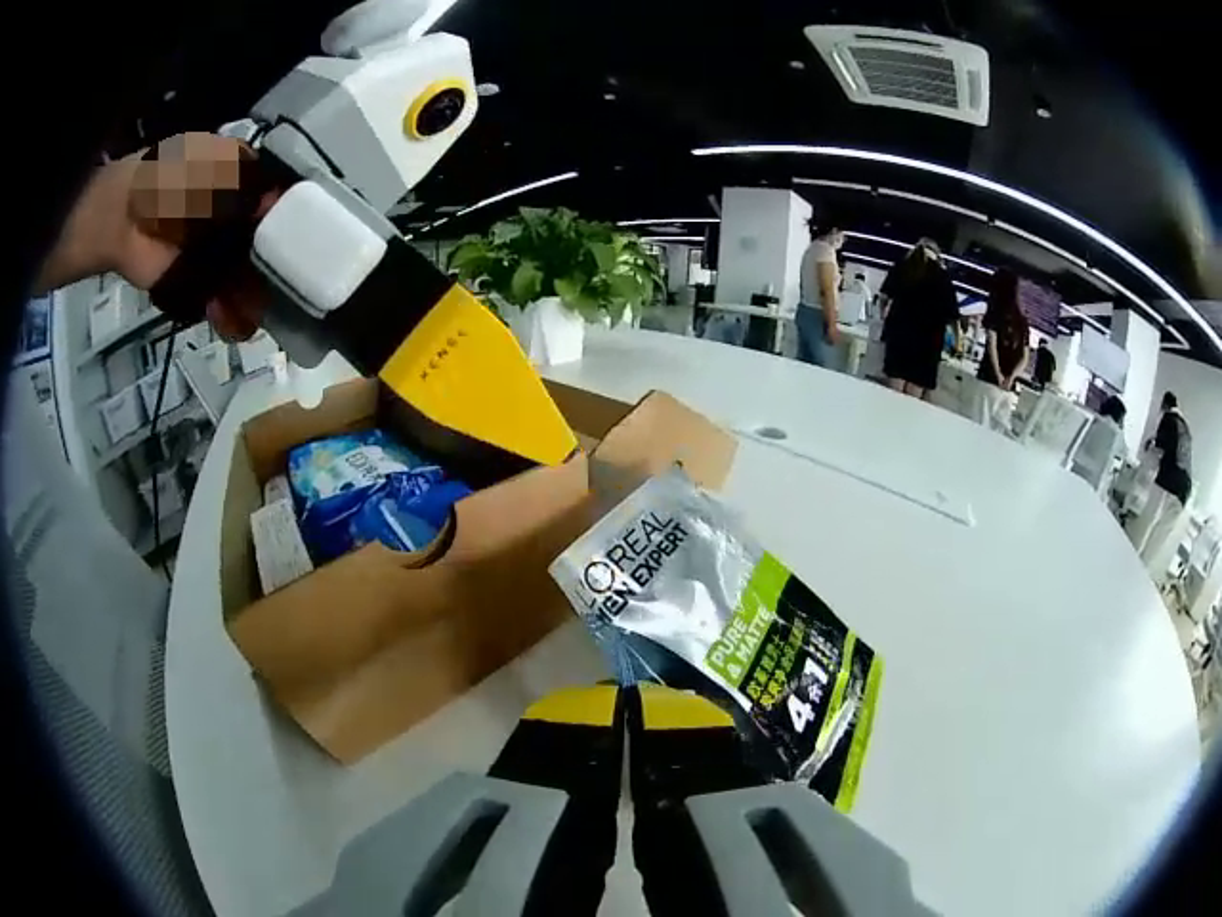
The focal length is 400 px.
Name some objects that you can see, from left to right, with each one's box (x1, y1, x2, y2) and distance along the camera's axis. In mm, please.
- brown cardboard box: [221, 380, 737, 762]; 107 mm
- blue plastic packet: [288, 430, 470, 564]; 213 mm
- green potted plant: [447, 208, 663, 365]; 591 mm

